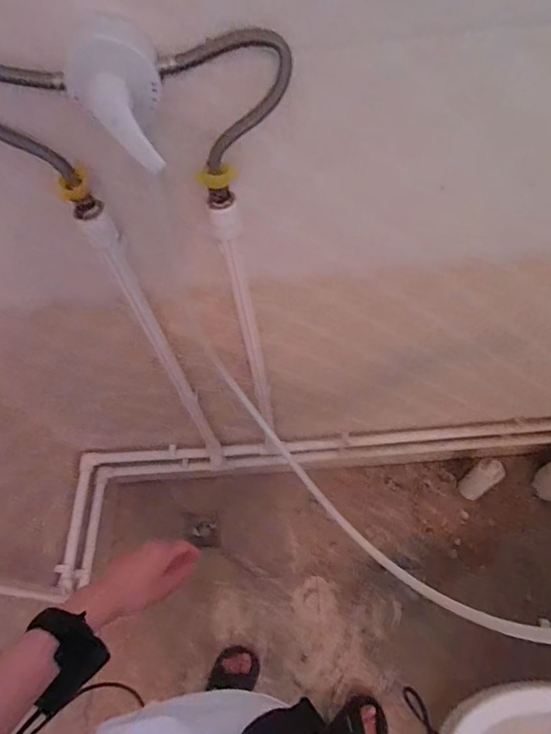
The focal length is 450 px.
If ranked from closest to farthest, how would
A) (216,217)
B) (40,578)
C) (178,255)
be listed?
(216,217), (178,255), (40,578)

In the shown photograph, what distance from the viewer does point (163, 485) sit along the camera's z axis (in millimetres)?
1393

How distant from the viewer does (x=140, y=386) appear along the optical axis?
99.6 centimetres

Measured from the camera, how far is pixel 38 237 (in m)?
0.629

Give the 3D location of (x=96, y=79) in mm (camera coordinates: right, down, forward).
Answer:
(-141, -228, 359)

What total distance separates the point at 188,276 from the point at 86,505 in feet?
2.706

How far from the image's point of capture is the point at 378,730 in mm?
1099

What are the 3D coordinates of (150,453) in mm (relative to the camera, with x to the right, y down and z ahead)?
(-329, 228, 1200)

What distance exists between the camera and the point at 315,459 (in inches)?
49.01

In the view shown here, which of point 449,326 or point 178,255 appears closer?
point 178,255

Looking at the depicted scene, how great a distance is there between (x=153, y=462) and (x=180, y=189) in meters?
0.921

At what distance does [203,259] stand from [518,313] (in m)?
0.548

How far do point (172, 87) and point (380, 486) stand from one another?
1.261 metres

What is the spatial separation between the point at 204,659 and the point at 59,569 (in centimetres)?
47.3

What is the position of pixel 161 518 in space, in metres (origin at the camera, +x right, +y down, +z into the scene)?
(-0.344, 0.460, 1.374)

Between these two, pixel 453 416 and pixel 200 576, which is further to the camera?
pixel 200 576

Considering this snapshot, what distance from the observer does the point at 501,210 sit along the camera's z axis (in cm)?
63.2

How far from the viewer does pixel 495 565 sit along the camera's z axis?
1.339 meters

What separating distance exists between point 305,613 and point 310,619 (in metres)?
0.021

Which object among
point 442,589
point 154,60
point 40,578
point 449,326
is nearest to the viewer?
point 154,60

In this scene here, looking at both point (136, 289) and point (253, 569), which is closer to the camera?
point (136, 289)

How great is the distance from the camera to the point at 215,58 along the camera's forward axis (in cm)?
41.2

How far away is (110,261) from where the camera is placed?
1.891 feet
